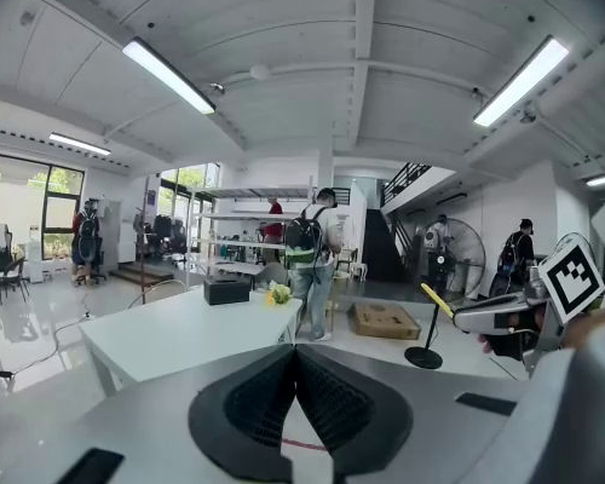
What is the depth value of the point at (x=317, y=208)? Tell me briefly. Depth: 1.90 m.
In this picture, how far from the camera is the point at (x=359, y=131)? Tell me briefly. Around 2.62 m.
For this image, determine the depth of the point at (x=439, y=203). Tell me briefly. 4.65 m, roughly.
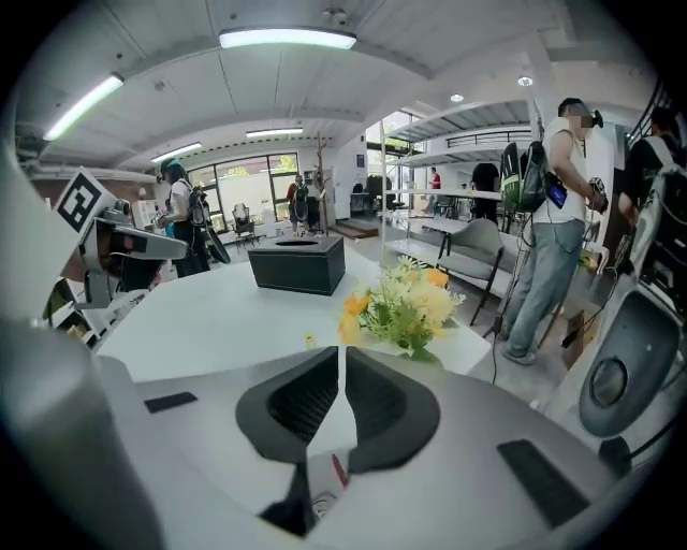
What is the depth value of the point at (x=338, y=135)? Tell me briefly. Depth: 4.01 m.
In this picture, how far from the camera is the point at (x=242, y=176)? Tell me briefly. Around 4.07 m.
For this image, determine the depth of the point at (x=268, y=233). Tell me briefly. 4.60 m, roughly.
